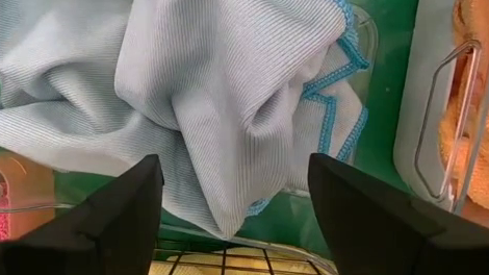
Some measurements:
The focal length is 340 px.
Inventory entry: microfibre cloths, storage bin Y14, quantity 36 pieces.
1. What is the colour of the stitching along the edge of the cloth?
Blue
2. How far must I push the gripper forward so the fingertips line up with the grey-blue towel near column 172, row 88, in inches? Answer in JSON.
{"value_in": 2.4}
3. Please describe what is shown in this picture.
A pale cloth with stitched edging lies bunched up on a green surface between two dark gripper fingers, with parts of wire and plastic containers around it.
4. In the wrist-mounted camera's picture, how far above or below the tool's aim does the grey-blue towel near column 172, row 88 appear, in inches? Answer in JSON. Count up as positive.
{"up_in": 0.5}
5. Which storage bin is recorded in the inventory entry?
Y14
